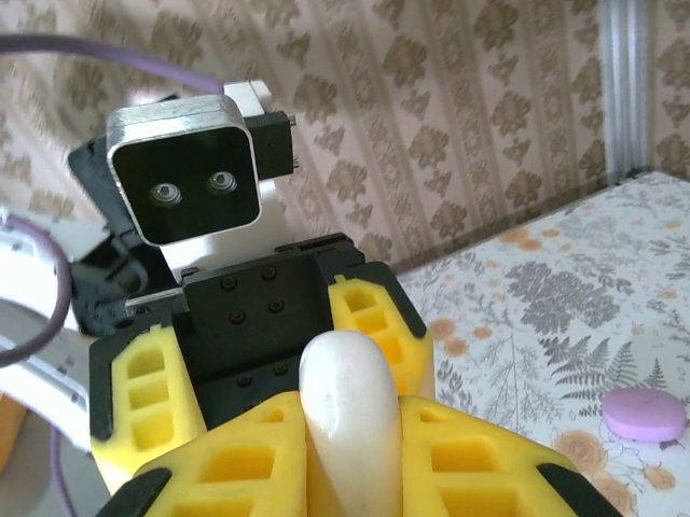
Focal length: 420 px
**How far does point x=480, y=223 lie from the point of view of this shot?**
roughly 75.6 cm

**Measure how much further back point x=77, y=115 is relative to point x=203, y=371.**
roughly 40.1 cm

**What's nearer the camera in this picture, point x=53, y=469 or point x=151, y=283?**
point x=151, y=283

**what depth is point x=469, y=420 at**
roughly 7.8 cm

